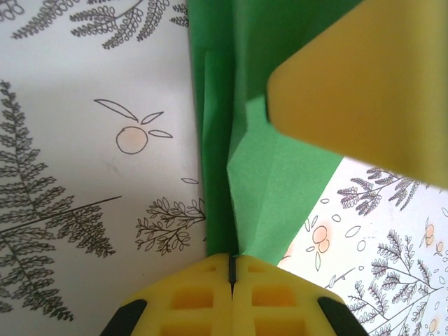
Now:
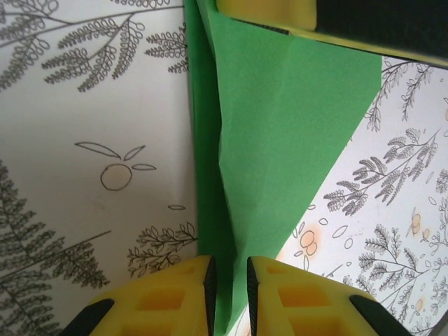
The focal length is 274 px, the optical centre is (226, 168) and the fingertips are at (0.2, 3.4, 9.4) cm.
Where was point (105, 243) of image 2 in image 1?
[114, 208]
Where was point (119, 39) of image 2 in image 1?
[146, 3]
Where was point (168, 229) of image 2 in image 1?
[179, 203]
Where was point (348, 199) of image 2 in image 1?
[361, 198]
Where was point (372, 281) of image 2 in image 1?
[384, 290]
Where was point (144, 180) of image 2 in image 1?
[159, 147]
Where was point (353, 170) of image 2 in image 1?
[367, 168]
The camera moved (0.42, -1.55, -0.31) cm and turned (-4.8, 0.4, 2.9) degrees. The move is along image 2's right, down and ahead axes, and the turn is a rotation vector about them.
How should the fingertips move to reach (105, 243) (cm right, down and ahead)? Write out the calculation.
Match in image 1: (114, 208)
Lens distortion: small
With the camera's turn undone = (114, 208) rotated by (4.8, -0.4, -2.9) degrees = (114, 190)
Disparity in y = 190 - 243 = -53 px
Pixels from centre = 190 - 168 = 22 px
Depth = (focal length * move down - pixels from centre * move ahead) / disparity = (274 * (-1.55) - 22 * (-0.31)) / (-53) = (-424.7 - (-6.82)) / (-53) = -417.88 / (-53) = 7.9 cm
Right of the camera = (x - centre x) * depth / focal length = (105 - 226) * 7.9 / 274 = -3.5 cm
Down from the camera = (y - centre y) * depth / focal length = (243 - 168) * 7.9 / 274 = 2.2 cm
From the fingertips = (right, down, depth) - fingertips = (-3.5, 2.2, 7.9) - (0.2, 3.4, 9.4) = (-3.7, -1.2, -1.5) cm
Between the fingers? no
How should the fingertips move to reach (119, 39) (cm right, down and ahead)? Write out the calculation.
Match in image 1: (146, 3)
Lens distortion: small
With the camera's turn undone = (146, 3) rotated by (4.8, -0.4, -2.9) degrees = (130, -26)
Disparity in y = -26 - 39 = -65 px
Pixels from centre = -26 - 168 = -194 px
Depth = (focal length * move down - pixels from centre * move ahead) / disparity = (274 * (-1.55) - (-194) * (-0.31)) / (-65) = (-424.7 - 60.14) / (-65) = -484.84 / (-65) = 7.5 cm
Right of the camera = (x - centre x) * depth / focal length = (119 - 226) * 7.5 / 274 = -2.9 cm
Down from the camera = (y - centre y) * depth / focal length = (39 - 168) * 7.5 / 274 = -3.5 cm
From the fingertips = (right, down, depth) - fingertips = (-2.9, -3.5, 7.5) - (0.2, 3.4, 9.4) = (-3.1, -6.9, -1.9) cm
Between the fingers? no
